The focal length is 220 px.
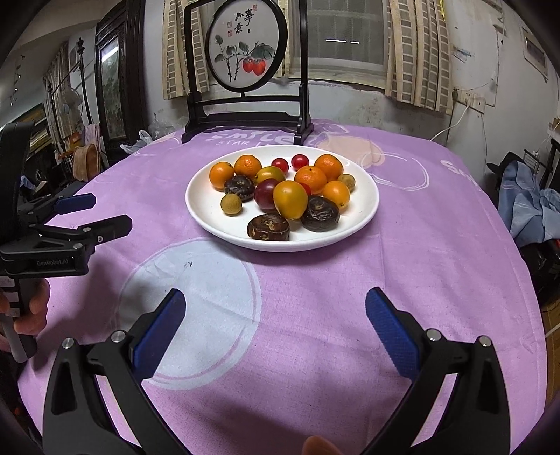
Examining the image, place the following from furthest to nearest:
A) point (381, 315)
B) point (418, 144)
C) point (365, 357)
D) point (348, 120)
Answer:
1. point (348, 120)
2. point (418, 144)
3. point (365, 357)
4. point (381, 315)

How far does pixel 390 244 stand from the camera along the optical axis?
0.706 ft

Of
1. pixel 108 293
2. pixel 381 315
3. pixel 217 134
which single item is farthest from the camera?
pixel 217 134

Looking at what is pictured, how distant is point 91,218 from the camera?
280 mm

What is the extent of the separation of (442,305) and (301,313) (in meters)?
0.136

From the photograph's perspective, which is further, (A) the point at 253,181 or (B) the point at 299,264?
(A) the point at 253,181

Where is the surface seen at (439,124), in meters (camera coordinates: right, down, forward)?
(0.810, -0.523, 0.755)

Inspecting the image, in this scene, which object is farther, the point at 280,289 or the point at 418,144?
the point at 418,144

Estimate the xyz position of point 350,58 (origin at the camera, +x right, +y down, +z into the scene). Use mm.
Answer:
(365, -848, 777)

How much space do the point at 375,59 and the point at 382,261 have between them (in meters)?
1.086

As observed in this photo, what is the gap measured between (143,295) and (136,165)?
0.389 meters

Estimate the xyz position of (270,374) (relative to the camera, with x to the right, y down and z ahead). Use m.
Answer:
(-0.005, 0.103, 0.128)

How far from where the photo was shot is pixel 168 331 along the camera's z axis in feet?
0.270

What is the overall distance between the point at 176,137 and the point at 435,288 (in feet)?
2.287

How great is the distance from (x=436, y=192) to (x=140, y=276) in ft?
1.447

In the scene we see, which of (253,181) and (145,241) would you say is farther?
(253,181)

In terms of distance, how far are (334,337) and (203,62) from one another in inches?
52.56

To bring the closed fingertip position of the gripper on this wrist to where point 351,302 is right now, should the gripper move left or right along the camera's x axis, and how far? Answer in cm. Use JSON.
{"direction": "right", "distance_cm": 6.2}

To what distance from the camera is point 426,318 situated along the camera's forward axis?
0.469ft

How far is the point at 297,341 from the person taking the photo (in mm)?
148

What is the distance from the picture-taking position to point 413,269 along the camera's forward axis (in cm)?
18.5

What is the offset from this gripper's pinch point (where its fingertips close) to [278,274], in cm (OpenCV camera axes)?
(0.0, 0.6, 6.9)

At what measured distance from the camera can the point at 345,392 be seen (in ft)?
0.365

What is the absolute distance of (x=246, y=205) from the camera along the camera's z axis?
0.275m

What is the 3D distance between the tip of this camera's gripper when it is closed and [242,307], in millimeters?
63

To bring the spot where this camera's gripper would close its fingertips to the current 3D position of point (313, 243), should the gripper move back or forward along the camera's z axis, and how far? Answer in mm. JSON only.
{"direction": "forward", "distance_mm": 53}

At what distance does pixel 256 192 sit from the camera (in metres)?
0.253
